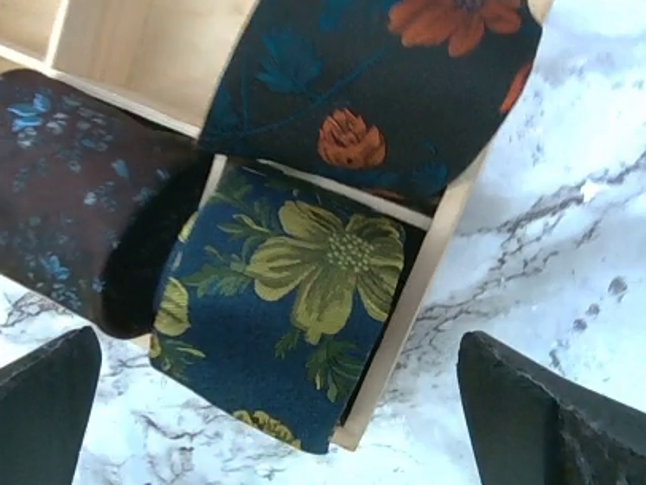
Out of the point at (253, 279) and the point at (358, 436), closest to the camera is the point at (253, 279).
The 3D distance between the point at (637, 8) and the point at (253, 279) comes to seventeen centimetres.
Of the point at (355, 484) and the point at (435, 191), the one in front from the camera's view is the point at (435, 191).
